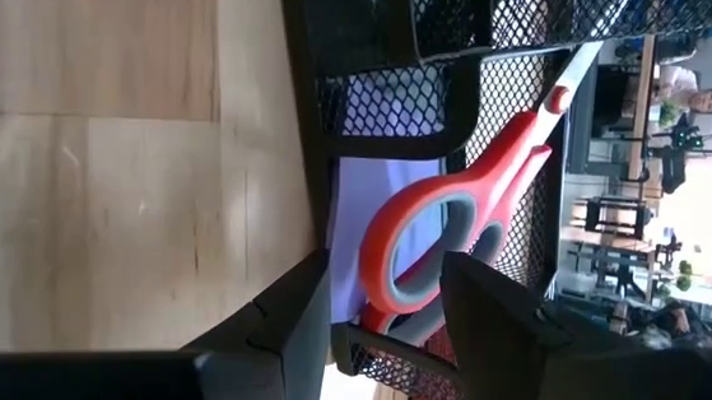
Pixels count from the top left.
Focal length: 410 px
### Am I right that point 1,49 is closer to the camera than point 306,114, or not?
Yes.

### Am I right that point 465,342 is closer to the camera than point 18,77, or not?
No.

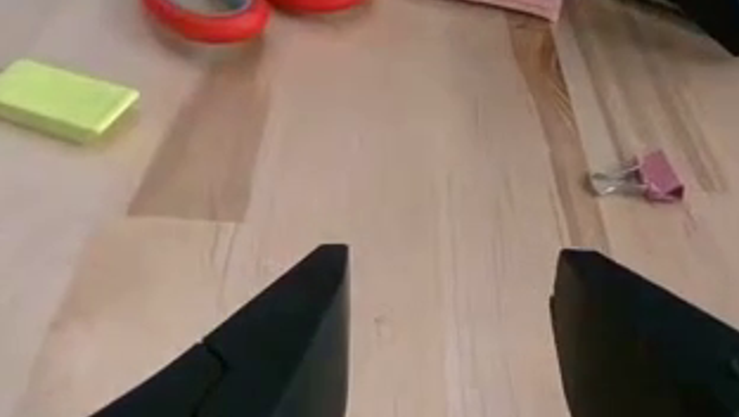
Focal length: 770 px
### Am I right that the small pink binder clip at pixel 652,174 is closer to the camera than point 657,349, or not?
No.

### Am I right that point 275,370 is closer to the camera than point 10,290, or not?
Yes.

